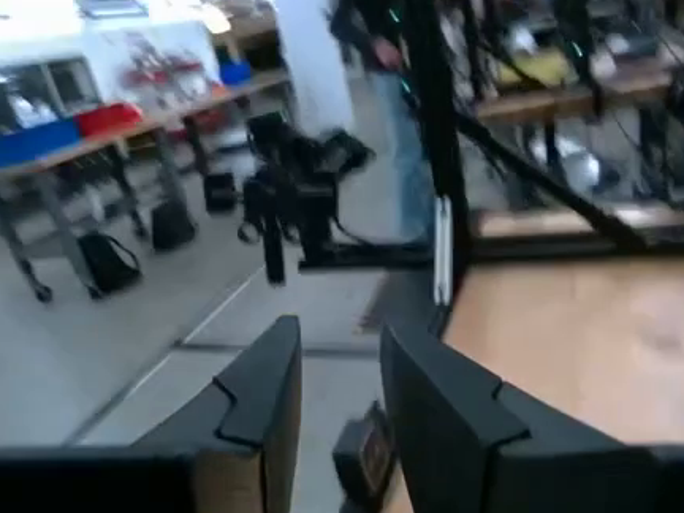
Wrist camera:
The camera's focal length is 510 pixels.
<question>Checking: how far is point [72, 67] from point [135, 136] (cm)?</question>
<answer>164.5 centimeters</answer>
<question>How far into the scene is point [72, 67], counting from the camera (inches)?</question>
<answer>196.2 inches</answer>
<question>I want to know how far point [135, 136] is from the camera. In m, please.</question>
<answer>4.118 meters</answer>
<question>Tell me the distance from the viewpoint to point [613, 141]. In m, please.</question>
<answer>3.148 meters</answer>
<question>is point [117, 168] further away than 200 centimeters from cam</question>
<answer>Yes</answer>
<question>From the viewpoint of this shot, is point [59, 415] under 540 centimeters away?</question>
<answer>Yes</answer>
